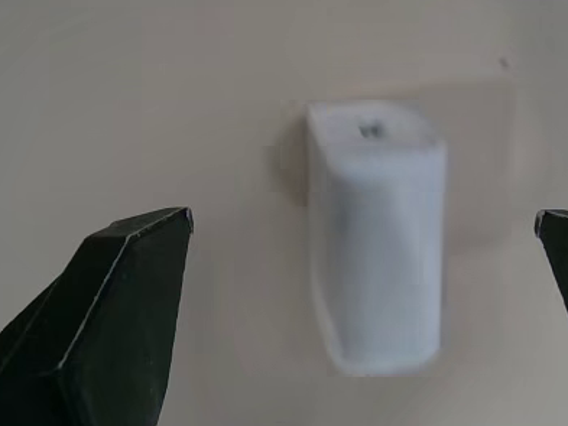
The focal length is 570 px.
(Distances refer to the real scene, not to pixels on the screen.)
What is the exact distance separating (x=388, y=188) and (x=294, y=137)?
0.123 ft

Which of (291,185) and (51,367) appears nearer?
(51,367)

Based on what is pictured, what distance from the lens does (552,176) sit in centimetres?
15.3

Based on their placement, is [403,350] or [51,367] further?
[403,350]

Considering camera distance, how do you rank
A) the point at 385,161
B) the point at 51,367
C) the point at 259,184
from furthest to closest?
the point at 259,184, the point at 385,161, the point at 51,367

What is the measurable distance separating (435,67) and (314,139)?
4.0 cm

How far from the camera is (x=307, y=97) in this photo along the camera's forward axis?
5.41 inches

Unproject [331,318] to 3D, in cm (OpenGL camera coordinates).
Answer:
(1.1, -2.3, -12.9)

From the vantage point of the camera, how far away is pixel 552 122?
14.8 cm

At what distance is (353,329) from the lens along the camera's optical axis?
126 millimetres

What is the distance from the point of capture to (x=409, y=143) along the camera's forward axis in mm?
113

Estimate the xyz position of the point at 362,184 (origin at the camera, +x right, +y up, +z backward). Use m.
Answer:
(0.015, 0.006, -0.110)

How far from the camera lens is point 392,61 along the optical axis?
0.137m

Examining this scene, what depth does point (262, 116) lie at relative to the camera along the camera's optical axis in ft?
0.450

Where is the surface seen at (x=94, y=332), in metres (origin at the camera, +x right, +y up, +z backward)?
(-0.021, -0.013, -0.067)

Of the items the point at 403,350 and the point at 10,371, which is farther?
the point at 403,350

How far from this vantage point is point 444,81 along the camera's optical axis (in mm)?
140

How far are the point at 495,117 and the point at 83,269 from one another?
11.2 centimetres

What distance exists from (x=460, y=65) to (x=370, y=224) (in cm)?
5.4

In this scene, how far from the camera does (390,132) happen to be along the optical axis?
0.115 meters

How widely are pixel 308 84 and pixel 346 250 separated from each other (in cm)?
4.4

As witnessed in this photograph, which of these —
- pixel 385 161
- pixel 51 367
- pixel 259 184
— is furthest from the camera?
pixel 259 184

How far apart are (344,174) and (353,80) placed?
0.122 ft
